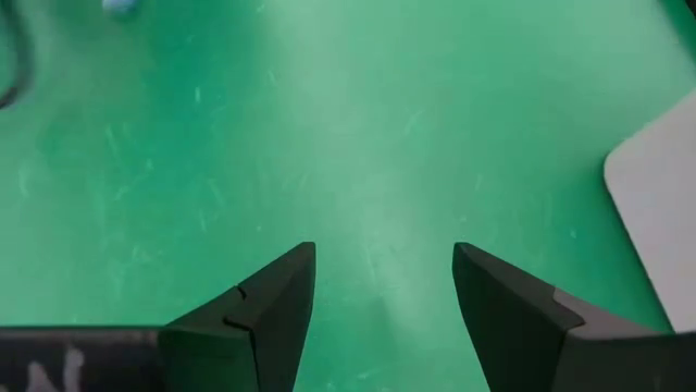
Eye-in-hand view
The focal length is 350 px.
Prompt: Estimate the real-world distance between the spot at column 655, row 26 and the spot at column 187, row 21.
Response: Best guess: 324 mm.

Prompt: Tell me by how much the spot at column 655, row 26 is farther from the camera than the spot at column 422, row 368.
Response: About 74 mm.

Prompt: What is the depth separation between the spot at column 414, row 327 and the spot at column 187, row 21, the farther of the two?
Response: About 53 mm.

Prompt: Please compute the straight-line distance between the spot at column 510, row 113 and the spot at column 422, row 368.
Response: Somewhere around 159 mm.

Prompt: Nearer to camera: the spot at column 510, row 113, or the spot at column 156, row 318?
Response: The nearer one is the spot at column 156, row 318.

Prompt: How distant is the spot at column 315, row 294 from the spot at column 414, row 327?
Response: It comes to 53 mm.

